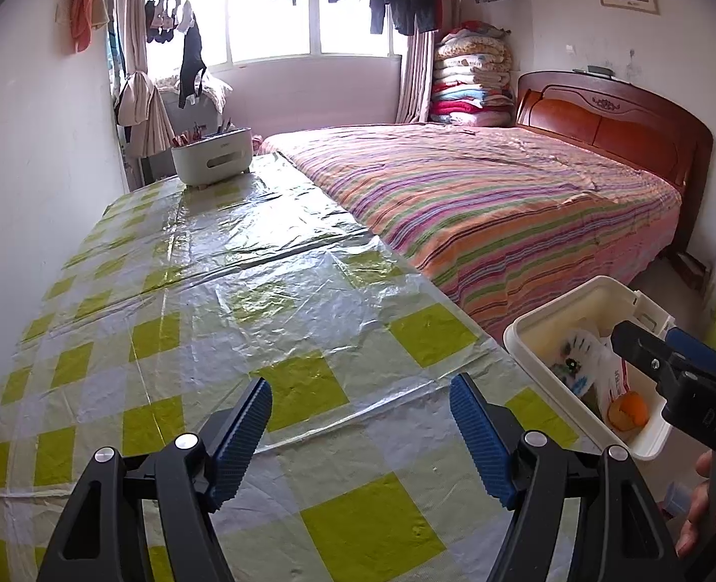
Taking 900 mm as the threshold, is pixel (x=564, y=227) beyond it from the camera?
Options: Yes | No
No
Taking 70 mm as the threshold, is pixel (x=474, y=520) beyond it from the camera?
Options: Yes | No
Yes
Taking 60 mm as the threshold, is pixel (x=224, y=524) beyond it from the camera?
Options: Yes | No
Yes
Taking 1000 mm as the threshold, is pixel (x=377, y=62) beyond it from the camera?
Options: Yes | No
Yes
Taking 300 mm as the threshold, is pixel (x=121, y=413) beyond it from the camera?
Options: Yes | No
No
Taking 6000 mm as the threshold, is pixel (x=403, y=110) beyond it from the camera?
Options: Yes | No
No
